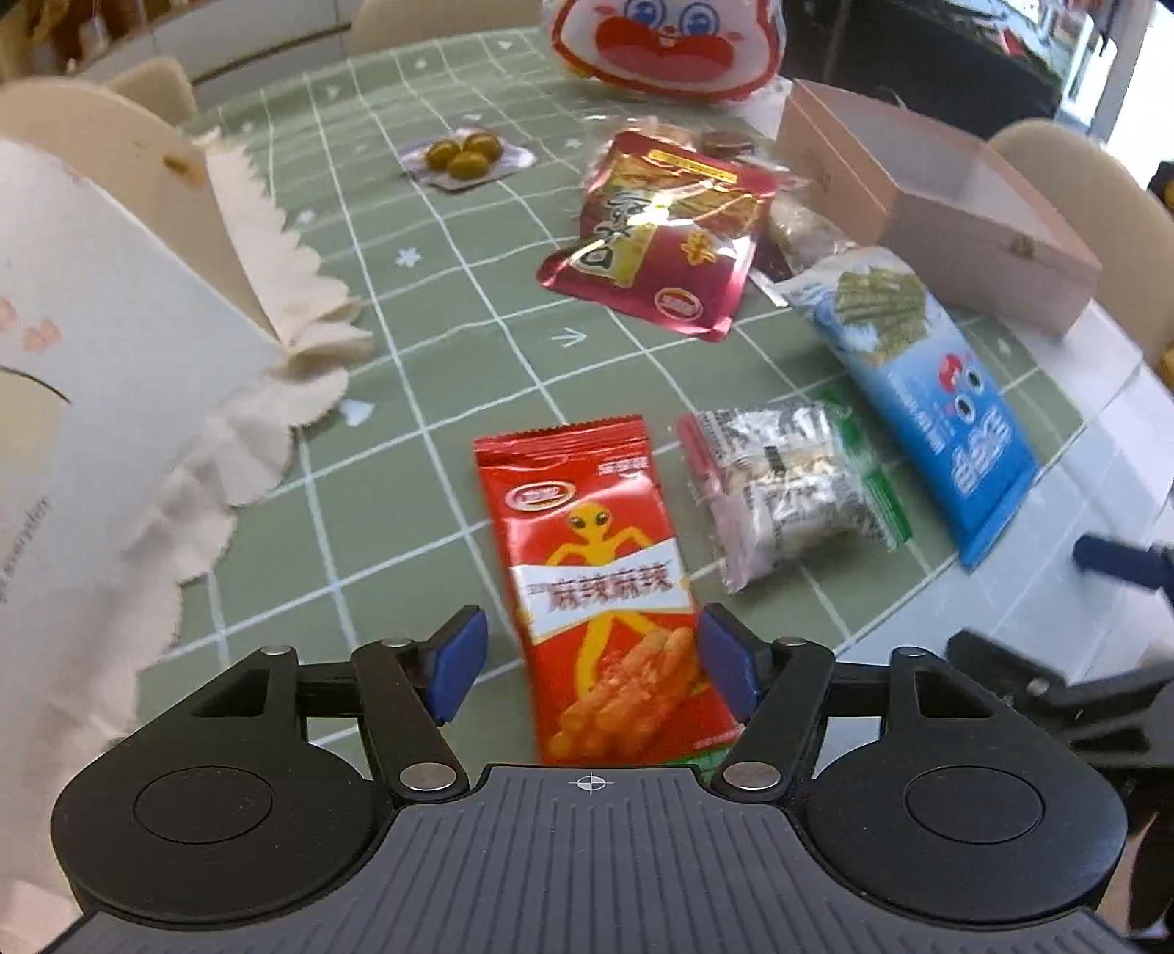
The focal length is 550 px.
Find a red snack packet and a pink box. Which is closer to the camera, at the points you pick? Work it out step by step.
Red snack packet: at (580, 518), depth ≈ 17.6 cm
Pink box: at (992, 223), depth ≈ 22.3 cm
Comparison: 17.6 < 22.3
Closer: red snack packet
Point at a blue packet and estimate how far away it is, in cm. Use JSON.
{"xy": [890, 332], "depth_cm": 20.9}
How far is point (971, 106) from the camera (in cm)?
124.1
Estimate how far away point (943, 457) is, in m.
0.191
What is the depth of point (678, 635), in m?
0.159
